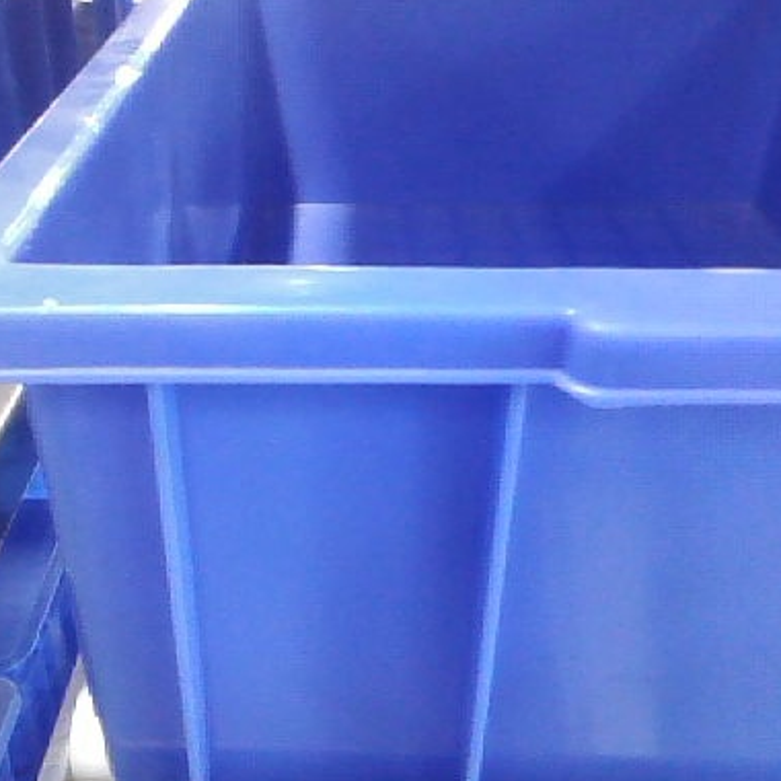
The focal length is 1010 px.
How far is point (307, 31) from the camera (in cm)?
59.6
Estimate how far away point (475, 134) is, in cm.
62.2
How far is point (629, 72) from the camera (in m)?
0.603
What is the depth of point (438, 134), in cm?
62.3
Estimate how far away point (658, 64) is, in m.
0.601
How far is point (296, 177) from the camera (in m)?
0.639
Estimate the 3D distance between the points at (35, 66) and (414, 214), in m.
0.258
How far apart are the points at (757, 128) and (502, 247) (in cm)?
17.9
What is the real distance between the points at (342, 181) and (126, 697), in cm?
45.2
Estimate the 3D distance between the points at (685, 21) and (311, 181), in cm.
23.9
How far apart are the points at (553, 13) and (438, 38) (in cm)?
6.8
